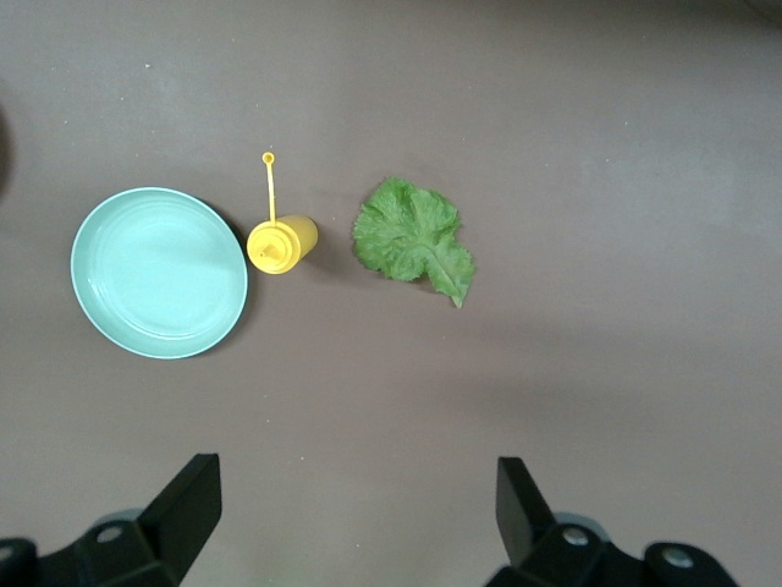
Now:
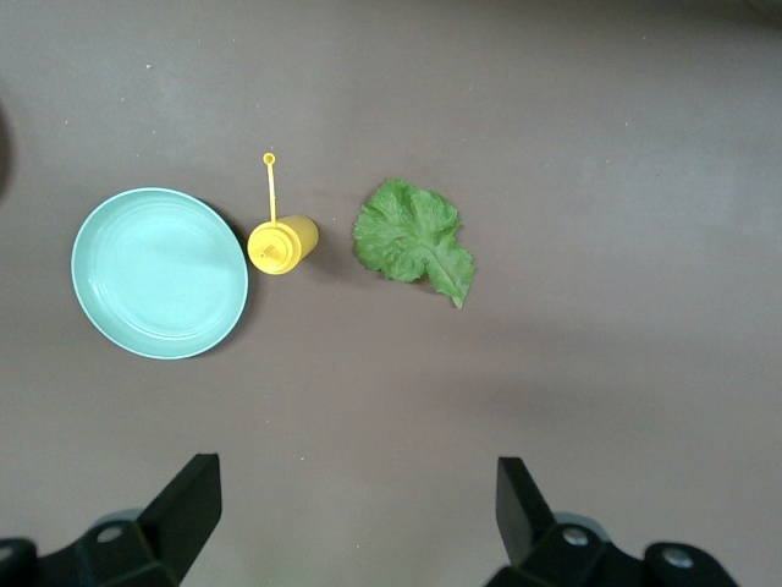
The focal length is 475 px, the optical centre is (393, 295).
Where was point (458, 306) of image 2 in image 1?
[458, 305]
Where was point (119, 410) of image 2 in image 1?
[118, 410]
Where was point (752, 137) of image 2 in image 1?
[751, 136]
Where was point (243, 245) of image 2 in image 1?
[243, 244]
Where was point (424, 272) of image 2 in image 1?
[423, 271]
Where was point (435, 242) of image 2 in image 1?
[435, 242]
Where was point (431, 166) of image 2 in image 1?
[431, 166]
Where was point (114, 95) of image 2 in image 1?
[113, 95]
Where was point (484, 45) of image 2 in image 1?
[483, 44]
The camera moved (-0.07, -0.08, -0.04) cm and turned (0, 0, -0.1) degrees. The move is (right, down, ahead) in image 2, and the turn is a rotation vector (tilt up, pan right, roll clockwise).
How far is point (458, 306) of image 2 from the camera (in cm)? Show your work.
Same point in image 1: (458, 305)
Lens distortion: small
With the camera's turn undone = (458, 305) rotated by (0, 0, 0.1) degrees = (458, 305)
Parallax in y = 305 - 306 = -1 px, too small to triangulate
Depth by eye ≈ 56.8 cm
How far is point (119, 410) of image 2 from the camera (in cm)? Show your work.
Same point in image 1: (118, 410)
Lens distortion: small
With the camera's turn undone = (118, 410) rotated by (0, 0, 0.1) degrees = (118, 410)
Parallax in x = 118 - 119 = -1 px, too small to triangulate
Depth by eye ≈ 59.5 cm
